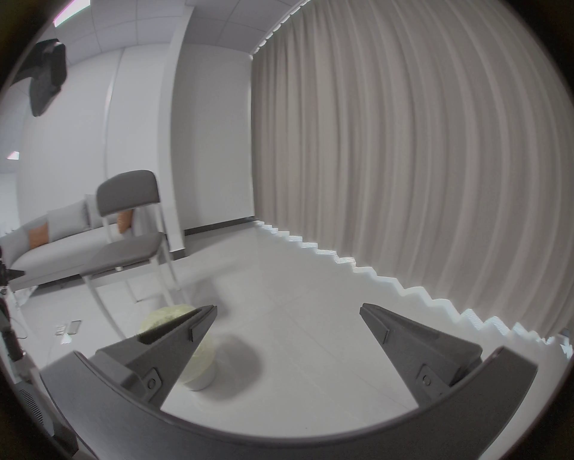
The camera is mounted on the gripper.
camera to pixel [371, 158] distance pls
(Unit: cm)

About 85.6 cm

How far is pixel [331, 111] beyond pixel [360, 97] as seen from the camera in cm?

About 19.1 cm

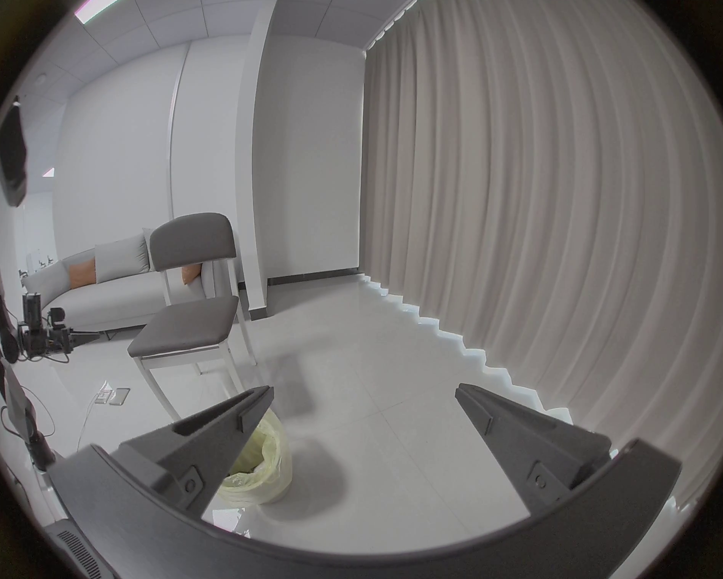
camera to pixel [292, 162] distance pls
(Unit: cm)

About 175.9 cm

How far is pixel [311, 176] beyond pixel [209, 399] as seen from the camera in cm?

About 116.9 cm

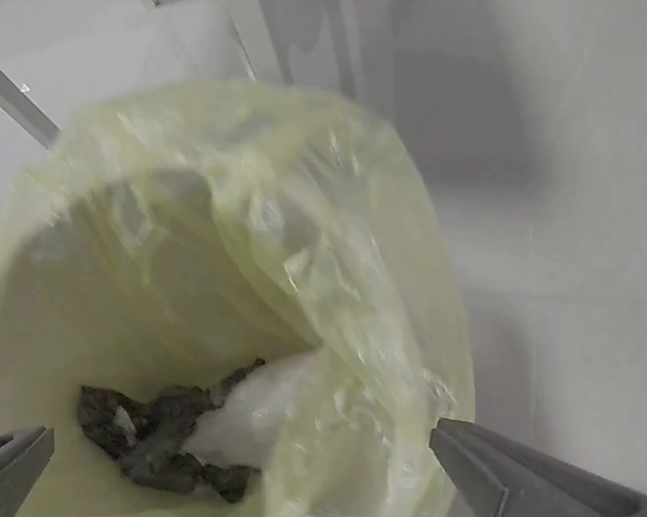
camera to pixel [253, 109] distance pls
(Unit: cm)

About 17.7 cm

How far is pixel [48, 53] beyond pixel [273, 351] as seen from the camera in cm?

About 34.6 cm

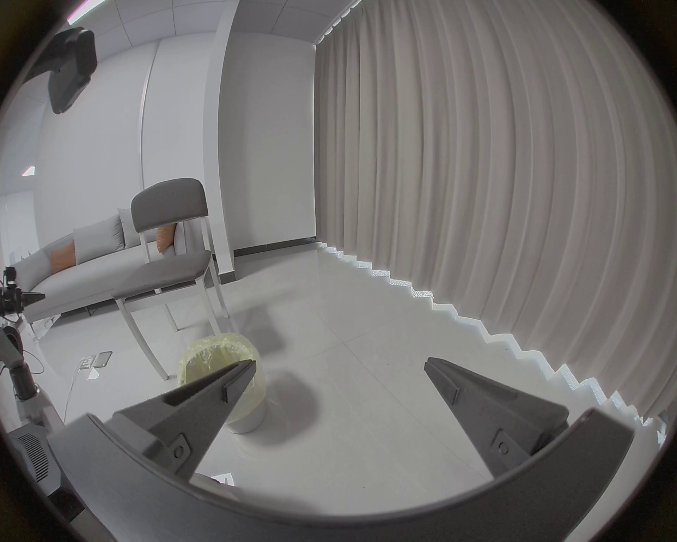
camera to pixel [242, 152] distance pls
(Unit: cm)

About 168.4 cm

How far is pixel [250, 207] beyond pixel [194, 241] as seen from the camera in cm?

About 79.4 cm

